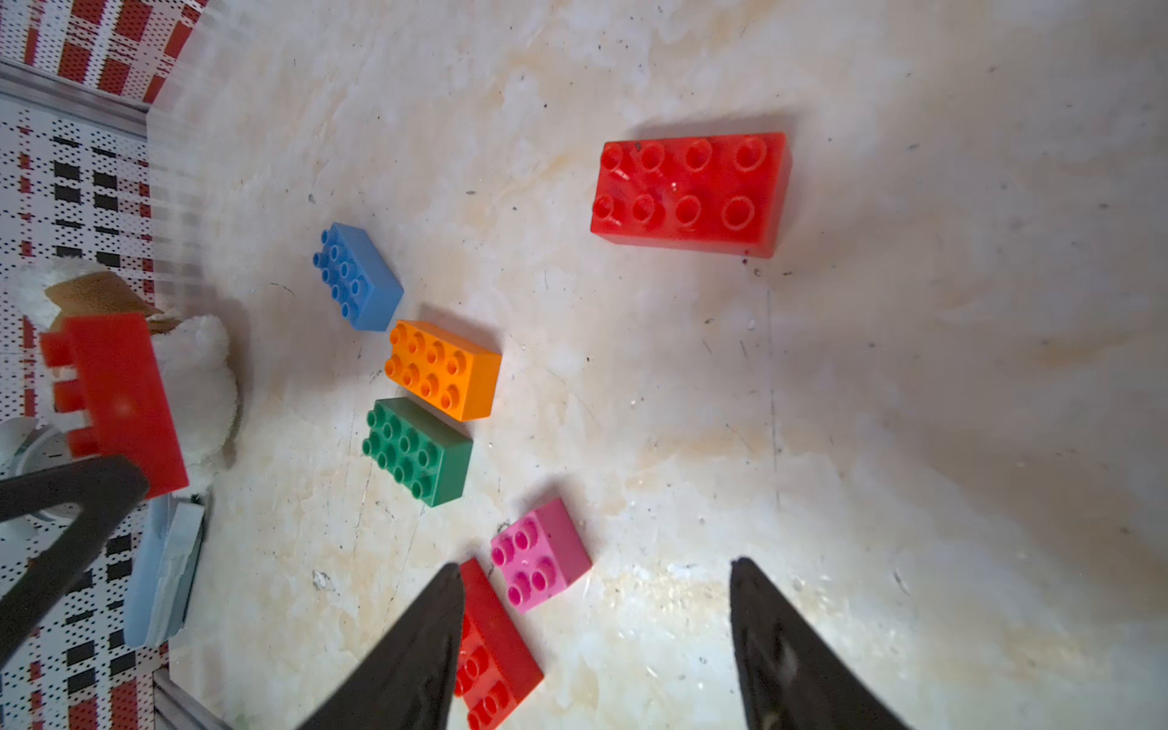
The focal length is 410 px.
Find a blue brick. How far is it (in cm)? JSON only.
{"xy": [359, 277], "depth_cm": 24.3}
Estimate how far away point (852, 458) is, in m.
0.131
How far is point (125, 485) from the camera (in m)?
0.139
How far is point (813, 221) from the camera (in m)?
0.137
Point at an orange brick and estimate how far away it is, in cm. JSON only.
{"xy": [440, 366], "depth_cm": 20.7}
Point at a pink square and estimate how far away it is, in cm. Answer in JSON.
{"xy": [541, 558], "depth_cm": 17.2}
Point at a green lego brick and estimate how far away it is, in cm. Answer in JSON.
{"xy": [415, 447], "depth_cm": 21.7}
